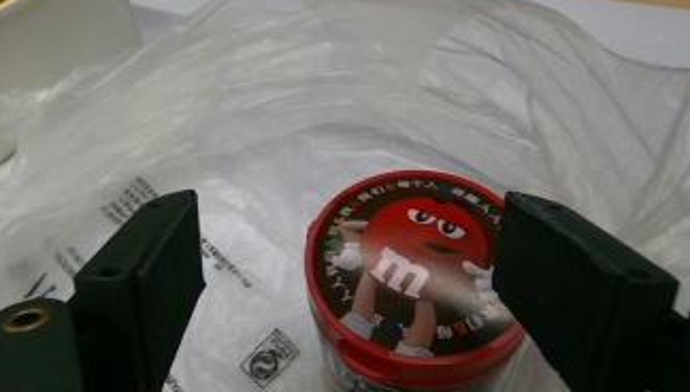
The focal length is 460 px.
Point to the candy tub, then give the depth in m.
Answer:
(412, 301), 0.119 m

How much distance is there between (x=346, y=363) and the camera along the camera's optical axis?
12.2cm

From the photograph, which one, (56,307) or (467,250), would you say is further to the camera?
(467,250)

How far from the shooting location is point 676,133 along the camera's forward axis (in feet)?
0.86

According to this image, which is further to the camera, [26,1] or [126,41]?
[126,41]

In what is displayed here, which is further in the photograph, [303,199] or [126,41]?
[126,41]

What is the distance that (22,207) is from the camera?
20.7 centimetres

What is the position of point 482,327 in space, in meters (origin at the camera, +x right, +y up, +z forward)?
(0.033, -0.032, 0.114)

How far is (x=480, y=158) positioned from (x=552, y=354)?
16.0 cm

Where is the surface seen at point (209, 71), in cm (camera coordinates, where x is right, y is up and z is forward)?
(-6.8, 6.2, 22.7)

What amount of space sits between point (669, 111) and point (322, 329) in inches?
9.94

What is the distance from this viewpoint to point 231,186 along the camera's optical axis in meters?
0.25

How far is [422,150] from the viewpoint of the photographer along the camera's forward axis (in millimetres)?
251

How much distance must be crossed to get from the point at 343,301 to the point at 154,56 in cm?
15.8

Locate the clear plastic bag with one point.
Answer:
(369,86)

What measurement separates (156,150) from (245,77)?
5.8cm

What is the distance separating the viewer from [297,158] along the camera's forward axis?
25.6 cm

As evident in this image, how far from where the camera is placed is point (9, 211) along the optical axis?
0.676ft

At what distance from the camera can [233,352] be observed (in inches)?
7.37
